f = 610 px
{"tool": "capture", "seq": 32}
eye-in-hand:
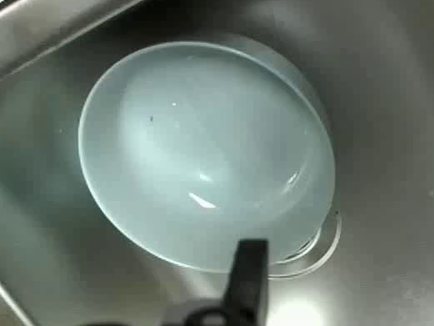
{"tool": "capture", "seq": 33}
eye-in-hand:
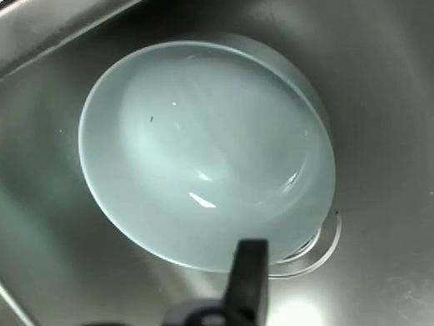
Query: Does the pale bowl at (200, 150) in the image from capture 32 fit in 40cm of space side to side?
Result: Yes
